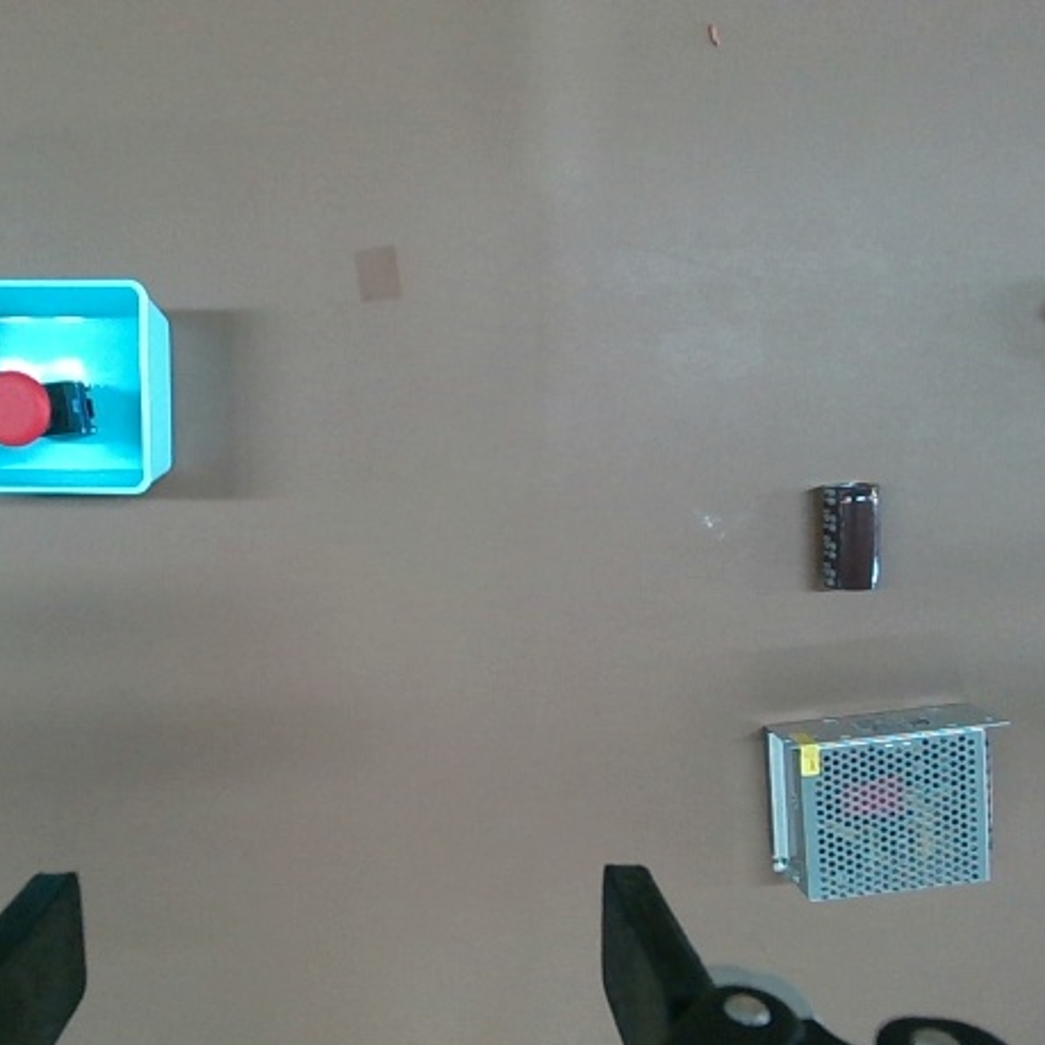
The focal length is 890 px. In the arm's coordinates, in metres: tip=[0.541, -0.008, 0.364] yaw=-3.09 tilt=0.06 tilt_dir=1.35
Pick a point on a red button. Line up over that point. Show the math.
Red button: pixel (14, 404)
Going straight down, the gripper lands at: (396, 570)
Offset right in the image ≈ -0.188 m
Offset up in the image ≈ 0.102 m
Image right, in the arm's axes = (cos(yaw), sin(yaw)) = (cos(-3.09), sin(-3.09)) = (-0.999, -0.052)
Image up, in the arm's axes = (-sin(yaw), cos(yaw)) = (0.052, -0.999)
Move = offset right × image right + offset up × image up = -0.188 × (-0.999, -0.052) + 0.102 × (0.052, -0.999) = (0.193, -0.092) m
Target = tip + move = (0.541, -0.008) + (0.193, -0.092) = (0.734, -0.100) m
Length of the move = √(0.193² + (-0.092)²) = 0.214 m
Lined up to begin with (within 0.02 m)? 0.214 ≥ 0.02, so no
